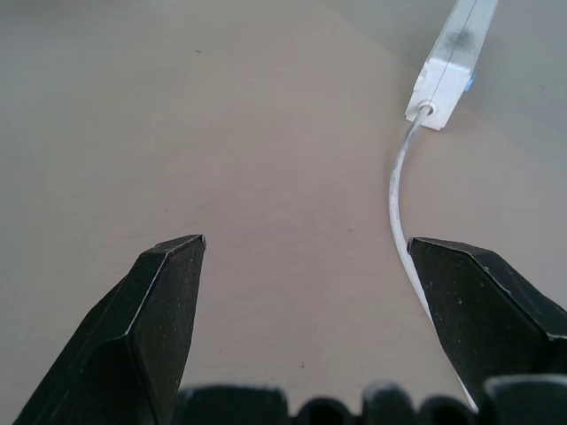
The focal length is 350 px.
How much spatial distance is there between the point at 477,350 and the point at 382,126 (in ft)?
0.77

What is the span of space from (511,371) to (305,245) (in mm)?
155

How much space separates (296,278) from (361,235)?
5.3 cm

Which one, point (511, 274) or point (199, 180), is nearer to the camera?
point (511, 274)

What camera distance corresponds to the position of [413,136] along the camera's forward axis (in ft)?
0.91

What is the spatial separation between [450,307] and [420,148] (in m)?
0.21

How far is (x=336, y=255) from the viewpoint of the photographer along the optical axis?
214 millimetres

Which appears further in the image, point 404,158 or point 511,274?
point 404,158

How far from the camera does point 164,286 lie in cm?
7.2

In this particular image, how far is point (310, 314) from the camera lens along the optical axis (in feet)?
0.61

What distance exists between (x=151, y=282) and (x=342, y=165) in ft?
0.68

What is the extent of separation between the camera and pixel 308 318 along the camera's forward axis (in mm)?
186

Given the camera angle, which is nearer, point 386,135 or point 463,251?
point 463,251

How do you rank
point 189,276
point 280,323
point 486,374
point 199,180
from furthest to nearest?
1. point 199,180
2. point 280,323
3. point 189,276
4. point 486,374

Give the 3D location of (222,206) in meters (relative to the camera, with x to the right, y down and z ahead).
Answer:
(-0.037, -0.003, 0.228)

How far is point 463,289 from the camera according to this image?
3.02 inches

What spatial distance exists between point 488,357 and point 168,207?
0.635 feet

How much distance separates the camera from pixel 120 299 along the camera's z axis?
0.07 meters

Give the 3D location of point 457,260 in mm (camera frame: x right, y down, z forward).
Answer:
(41, 11, 79)

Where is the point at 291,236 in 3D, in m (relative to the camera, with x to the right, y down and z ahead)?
(0.008, 0.015, 0.219)

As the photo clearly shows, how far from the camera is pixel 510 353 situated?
0.209 feet

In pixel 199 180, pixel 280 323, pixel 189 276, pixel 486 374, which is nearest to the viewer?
pixel 486 374

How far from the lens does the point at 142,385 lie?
2.44 inches
